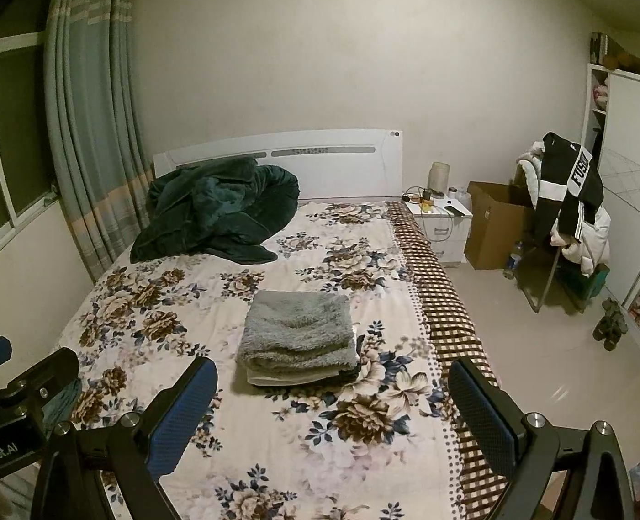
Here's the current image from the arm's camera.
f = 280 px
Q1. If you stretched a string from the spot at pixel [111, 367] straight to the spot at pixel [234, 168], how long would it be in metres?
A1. 1.23 meters or so.

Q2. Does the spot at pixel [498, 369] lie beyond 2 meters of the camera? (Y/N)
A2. N

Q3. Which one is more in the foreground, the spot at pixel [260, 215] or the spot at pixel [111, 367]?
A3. The spot at pixel [111, 367], it seems.

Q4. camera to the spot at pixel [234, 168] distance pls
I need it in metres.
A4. It's 1.53 meters away.

